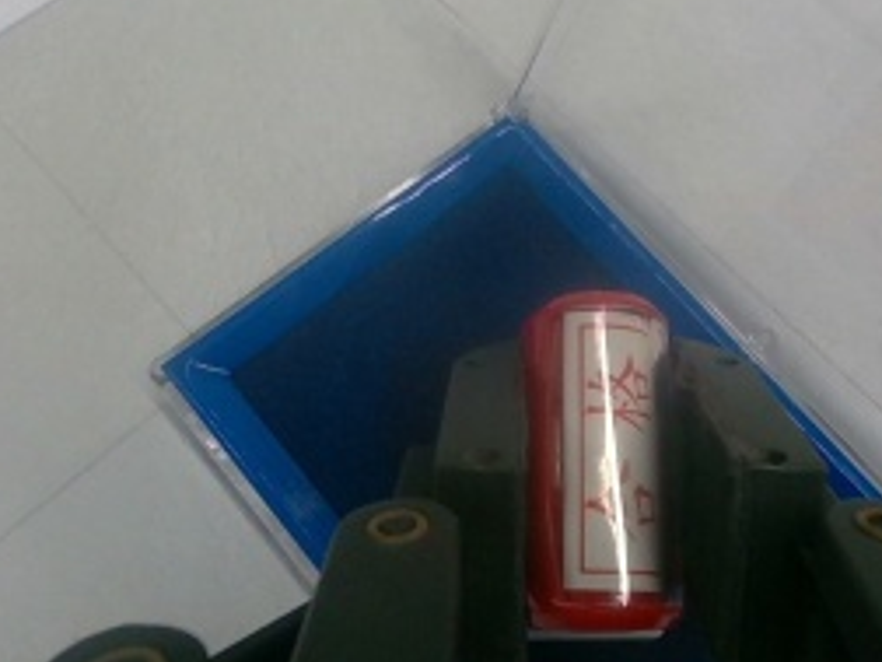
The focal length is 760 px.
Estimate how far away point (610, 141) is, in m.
0.170
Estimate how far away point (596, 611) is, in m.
0.084
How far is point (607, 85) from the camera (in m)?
0.174
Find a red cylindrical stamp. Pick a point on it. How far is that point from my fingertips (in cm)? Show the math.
Where the fingertips would meet: at (587, 407), depth ≈ 11.2 cm
Red cylindrical stamp: at (596, 334), depth ≈ 9.4 cm
Ahead = object depth - fingertip depth = 9.4 - 11.2 = -1.8 cm
Right of the fingertips ≈ 0.0 cm
Down from the fingertips ≈ -1.0 cm
Straight-line distance = √(ahead² + right² + down²) = √((-1.8)² + 0.0² + (-1.0)²) = 2.1 cm
